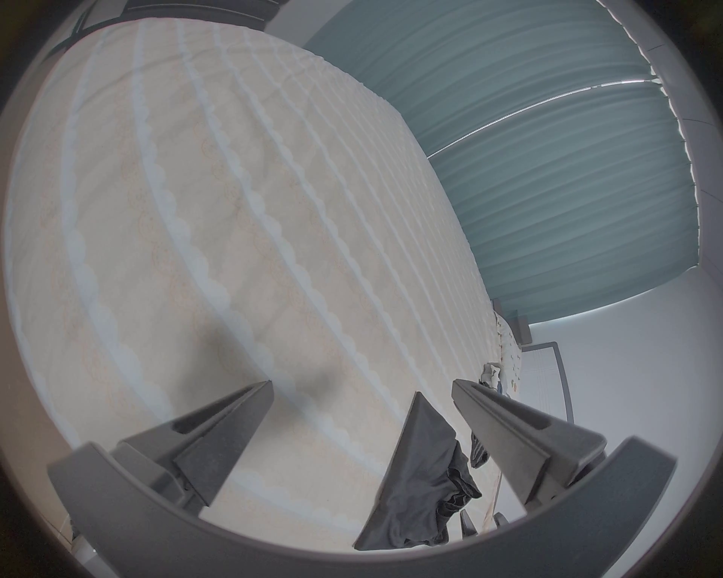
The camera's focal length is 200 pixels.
closer to viewer the spot at pixel column 286, row 279 vs the spot at pixel column 394, row 185:
the spot at pixel column 286, row 279
depth at the spot at pixel column 454, row 342:
46.2 cm
less depth (the spot at pixel column 267, row 456 vs the spot at pixel column 294, row 431):
the spot at pixel column 267, row 456
dist the spot at pixel column 454, row 342 to the spot at pixel column 286, row 279:
44.8 cm
